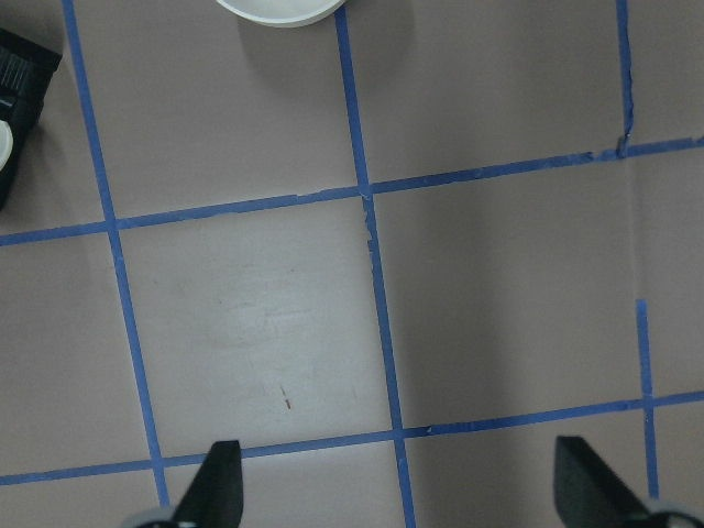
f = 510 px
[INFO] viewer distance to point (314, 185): 18.4 in
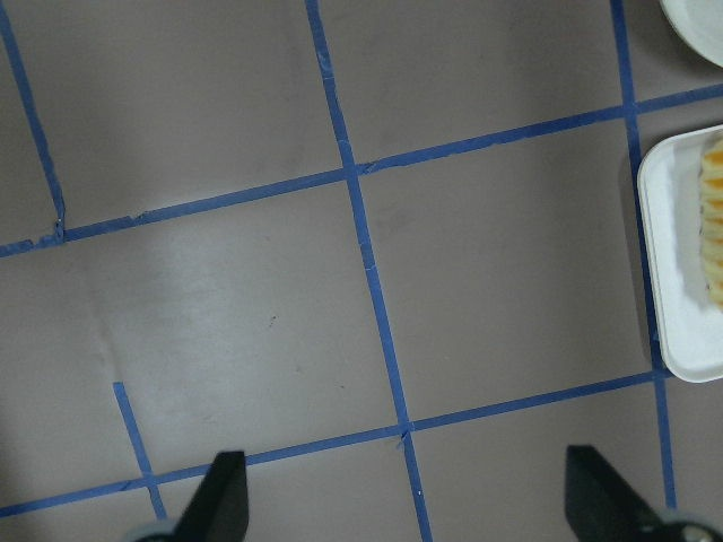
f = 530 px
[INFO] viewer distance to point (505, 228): 17.9 in
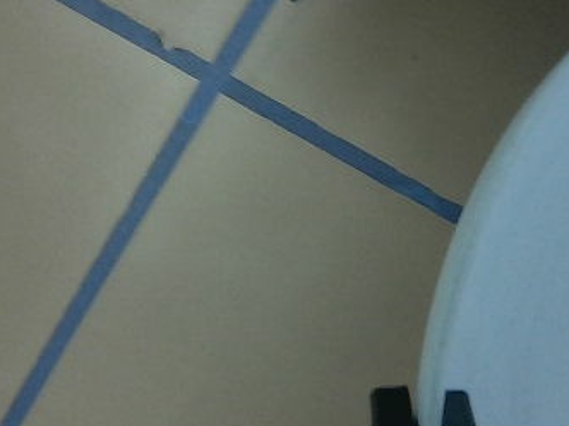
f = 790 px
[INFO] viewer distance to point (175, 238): 15.1 in
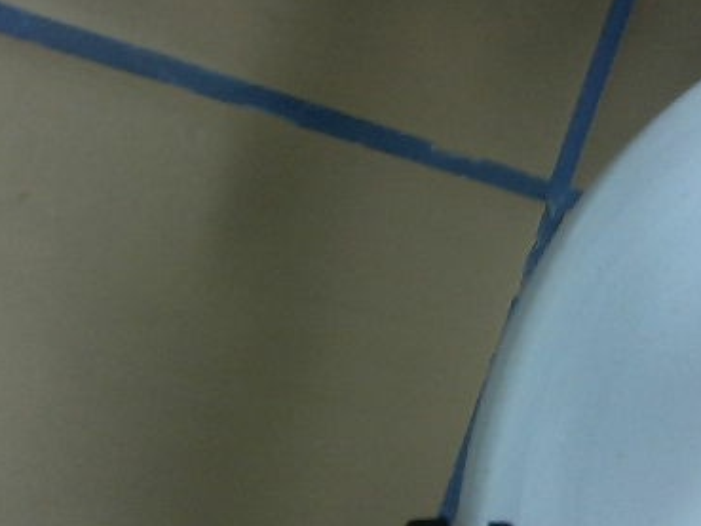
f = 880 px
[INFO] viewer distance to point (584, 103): 15.0 in
